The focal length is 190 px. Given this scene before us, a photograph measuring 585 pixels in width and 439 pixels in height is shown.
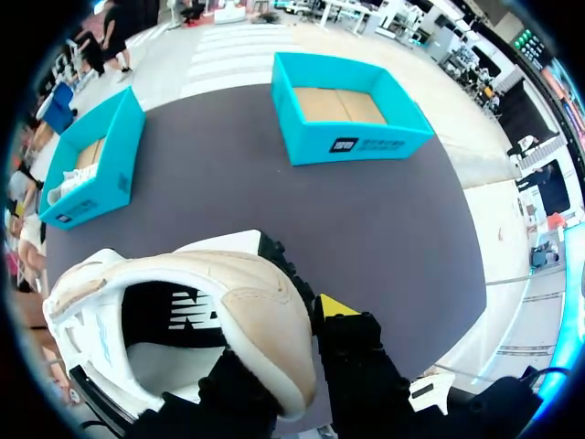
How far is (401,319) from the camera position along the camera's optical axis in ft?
1.270

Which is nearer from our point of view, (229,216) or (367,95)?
(229,216)

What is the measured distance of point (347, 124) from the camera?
312mm

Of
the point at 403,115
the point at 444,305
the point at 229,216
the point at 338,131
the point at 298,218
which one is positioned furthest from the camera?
the point at 403,115

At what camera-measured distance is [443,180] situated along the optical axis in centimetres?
54.5

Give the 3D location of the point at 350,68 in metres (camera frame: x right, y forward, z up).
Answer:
(0.141, 0.437, 0.485)

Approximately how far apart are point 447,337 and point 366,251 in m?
0.428

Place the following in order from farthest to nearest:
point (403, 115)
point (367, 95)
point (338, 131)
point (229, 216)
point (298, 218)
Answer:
point (367, 95) → point (403, 115) → point (298, 218) → point (229, 216) → point (338, 131)

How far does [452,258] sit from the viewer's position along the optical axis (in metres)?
0.470

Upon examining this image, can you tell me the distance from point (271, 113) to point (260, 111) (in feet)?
0.113

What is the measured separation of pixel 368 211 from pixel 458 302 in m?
0.449

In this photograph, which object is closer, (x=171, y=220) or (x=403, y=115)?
(x=171, y=220)

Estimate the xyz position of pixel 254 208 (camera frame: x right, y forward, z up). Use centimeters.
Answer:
(-10.2, 37.9, 3.2)

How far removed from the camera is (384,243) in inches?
16.72

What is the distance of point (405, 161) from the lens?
51.3 cm

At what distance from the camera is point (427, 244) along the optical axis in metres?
0.455

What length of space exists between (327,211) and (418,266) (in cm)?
28.2

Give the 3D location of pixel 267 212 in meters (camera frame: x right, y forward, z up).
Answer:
(-0.076, 0.383, 0.025)

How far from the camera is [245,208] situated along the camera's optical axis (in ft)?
1.231

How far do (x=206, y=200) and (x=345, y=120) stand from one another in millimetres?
434

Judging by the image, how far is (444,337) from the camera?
0.400 meters

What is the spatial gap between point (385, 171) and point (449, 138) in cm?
271.1

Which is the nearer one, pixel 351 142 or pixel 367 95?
pixel 351 142
